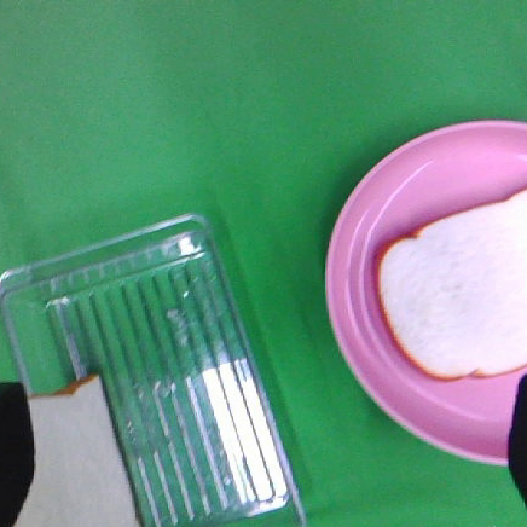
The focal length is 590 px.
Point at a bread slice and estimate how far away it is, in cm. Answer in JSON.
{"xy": [494, 289], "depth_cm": 36.6}
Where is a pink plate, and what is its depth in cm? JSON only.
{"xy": [464, 166], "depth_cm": 39.3}
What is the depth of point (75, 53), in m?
0.423
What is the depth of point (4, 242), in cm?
41.1
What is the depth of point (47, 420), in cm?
31.6
